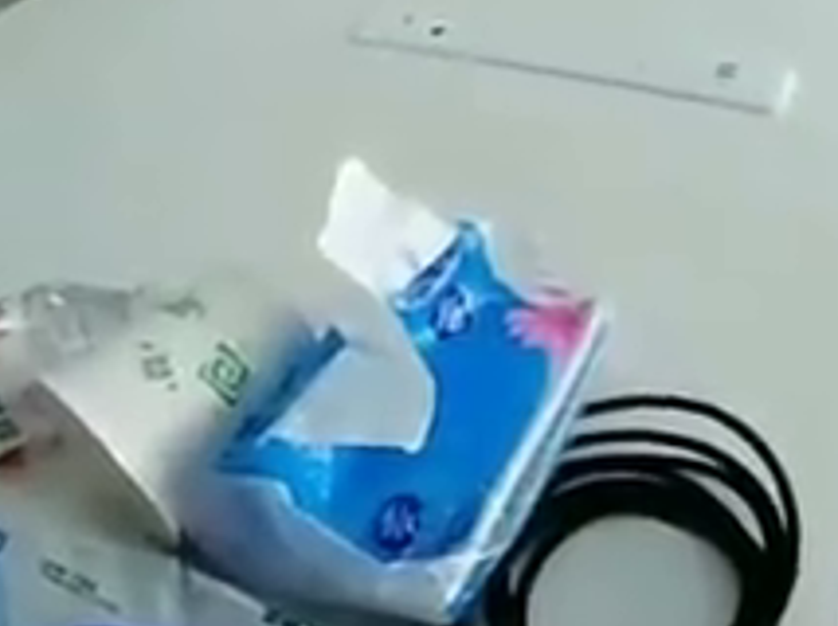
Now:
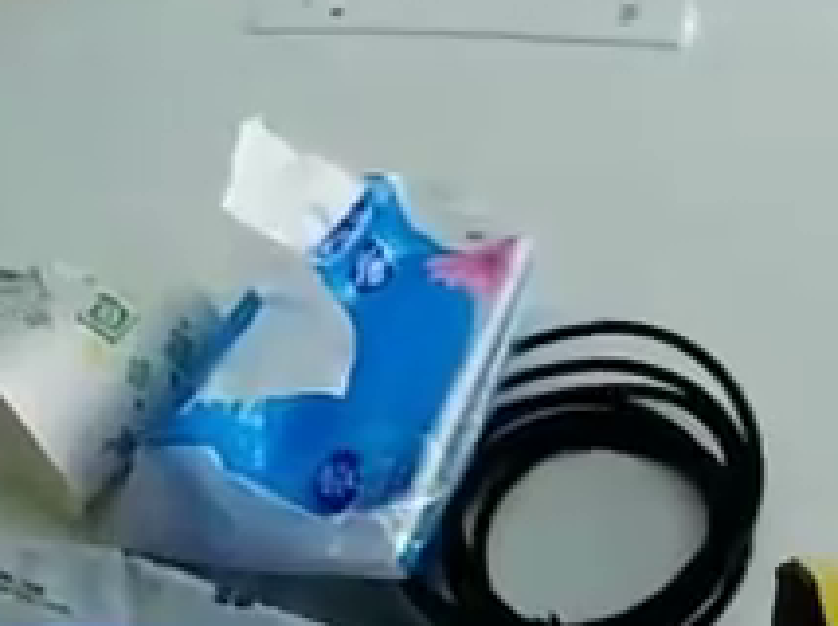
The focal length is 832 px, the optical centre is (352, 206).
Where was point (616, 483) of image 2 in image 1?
[657, 553]
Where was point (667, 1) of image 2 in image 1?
[766, 63]
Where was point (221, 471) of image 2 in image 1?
[288, 506]
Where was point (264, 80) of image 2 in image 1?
[358, 95]
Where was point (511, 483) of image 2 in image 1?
[558, 542]
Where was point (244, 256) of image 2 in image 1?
[331, 294]
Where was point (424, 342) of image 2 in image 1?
[496, 395]
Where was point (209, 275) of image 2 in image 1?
[288, 291]
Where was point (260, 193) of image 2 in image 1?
[354, 236]
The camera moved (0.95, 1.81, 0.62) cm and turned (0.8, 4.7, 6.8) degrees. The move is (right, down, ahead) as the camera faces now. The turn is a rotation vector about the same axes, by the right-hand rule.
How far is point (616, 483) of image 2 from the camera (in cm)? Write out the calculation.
Match in image 1: (657, 553)
Lens distortion: too large to triangulate
Depth ~ 23.8 cm
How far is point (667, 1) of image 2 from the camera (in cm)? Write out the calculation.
Match in image 1: (766, 63)
Lens distortion: too large to triangulate
Depth ~ 48.7 cm
